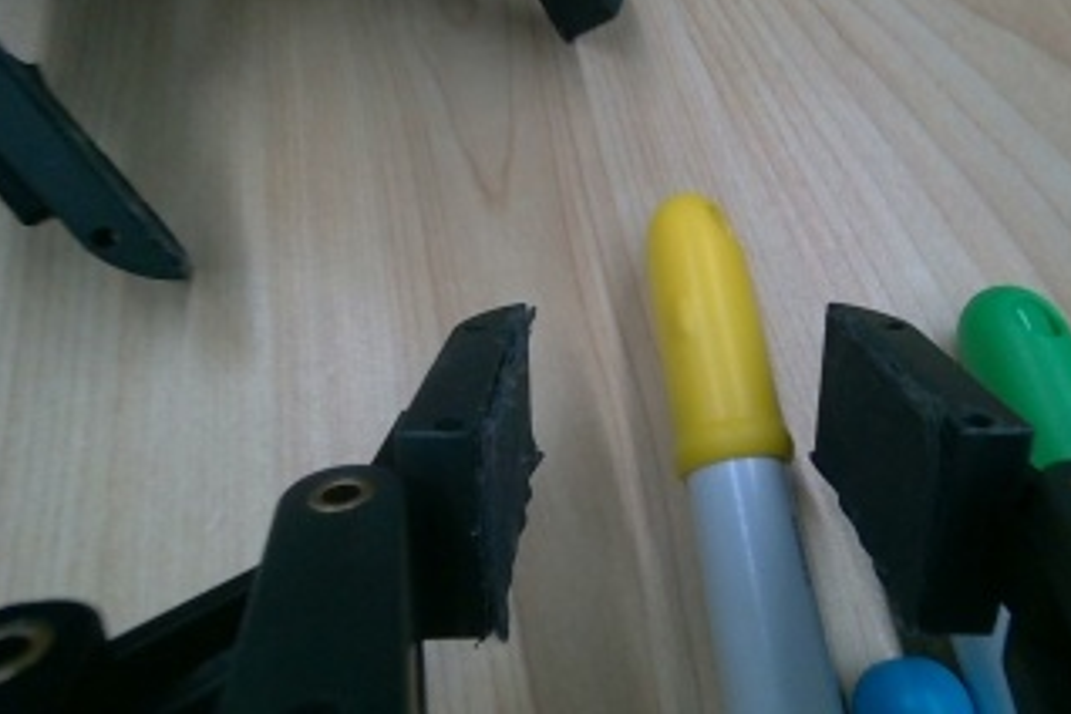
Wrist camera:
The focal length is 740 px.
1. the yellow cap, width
0.6 inches
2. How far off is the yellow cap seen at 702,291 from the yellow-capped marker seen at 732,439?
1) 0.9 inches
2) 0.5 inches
1
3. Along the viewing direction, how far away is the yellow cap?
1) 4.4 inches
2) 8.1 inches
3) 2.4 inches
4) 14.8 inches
1
